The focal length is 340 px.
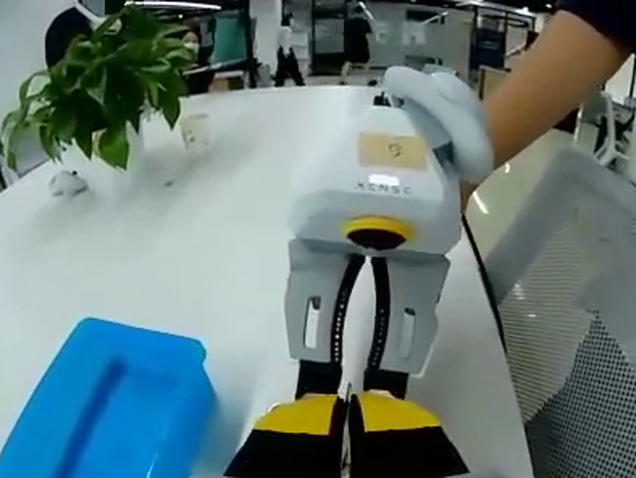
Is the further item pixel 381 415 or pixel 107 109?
pixel 107 109

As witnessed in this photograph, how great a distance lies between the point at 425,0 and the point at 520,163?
4.043 m

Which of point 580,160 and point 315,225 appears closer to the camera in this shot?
point 315,225

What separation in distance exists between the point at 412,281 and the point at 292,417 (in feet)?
0.323

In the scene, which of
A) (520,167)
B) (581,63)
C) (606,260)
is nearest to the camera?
(581,63)

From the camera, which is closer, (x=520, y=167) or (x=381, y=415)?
(x=381, y=415)

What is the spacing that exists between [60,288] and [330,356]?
1.233ft

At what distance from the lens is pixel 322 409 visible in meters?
0.101

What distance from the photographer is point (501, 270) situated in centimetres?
32.9

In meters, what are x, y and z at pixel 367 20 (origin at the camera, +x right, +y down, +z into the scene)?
(0.802, -3.867, 5.082)

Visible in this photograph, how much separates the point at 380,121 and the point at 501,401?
219 millimetres

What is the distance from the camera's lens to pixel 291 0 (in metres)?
5.107

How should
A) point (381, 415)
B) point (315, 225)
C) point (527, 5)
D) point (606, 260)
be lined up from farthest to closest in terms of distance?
point (527, 5) > point (606, 260) > point (315, 225) > point (381, 415)

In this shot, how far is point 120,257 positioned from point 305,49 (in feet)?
20.552

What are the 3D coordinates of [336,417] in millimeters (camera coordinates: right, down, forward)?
(5, 56, 97)

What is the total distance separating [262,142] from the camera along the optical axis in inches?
29.93

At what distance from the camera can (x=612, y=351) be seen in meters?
0.174

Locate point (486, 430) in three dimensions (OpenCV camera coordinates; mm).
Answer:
(117, 136, 191)

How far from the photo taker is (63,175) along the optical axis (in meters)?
0.580

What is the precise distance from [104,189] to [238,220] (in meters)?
0.366

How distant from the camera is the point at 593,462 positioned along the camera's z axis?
0.459ft

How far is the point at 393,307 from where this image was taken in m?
0.166

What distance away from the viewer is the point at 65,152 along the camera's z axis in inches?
21.42
